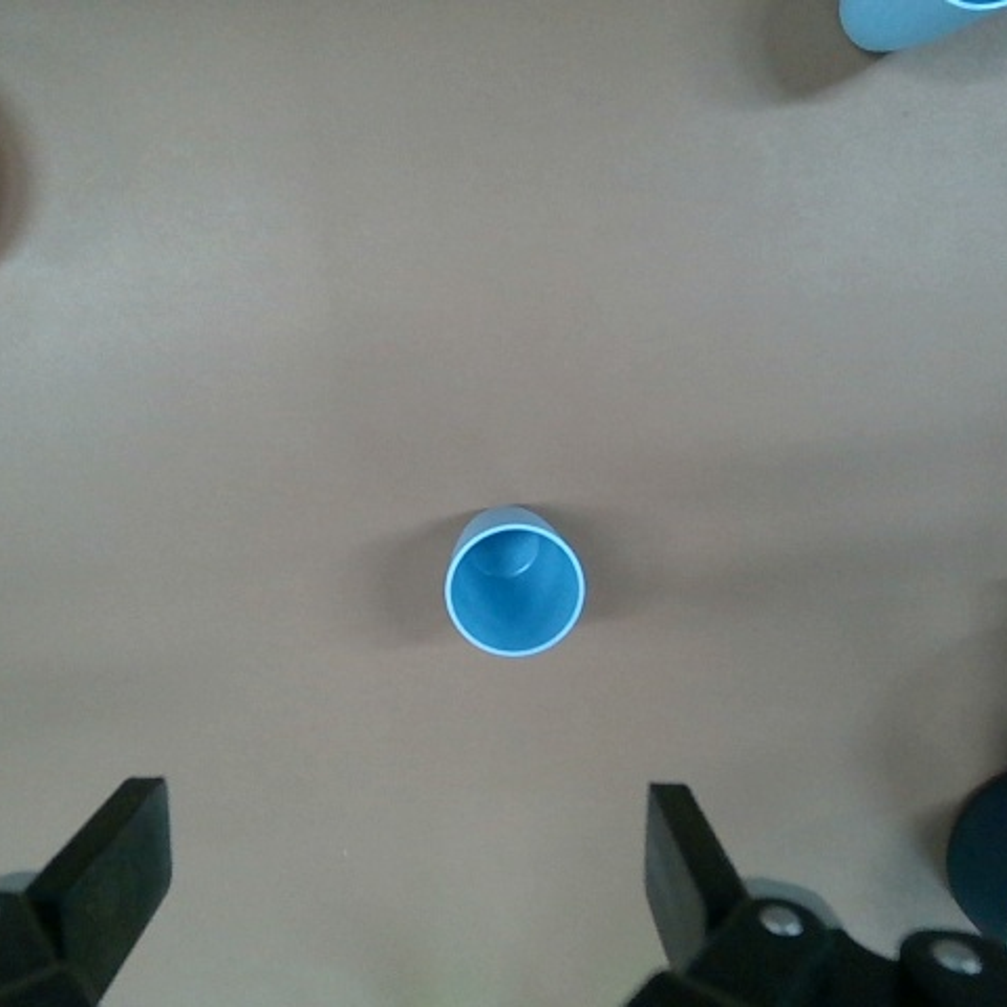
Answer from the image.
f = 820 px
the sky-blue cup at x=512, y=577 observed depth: 55.6 cm.
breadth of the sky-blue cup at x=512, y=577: 8.2 cm.
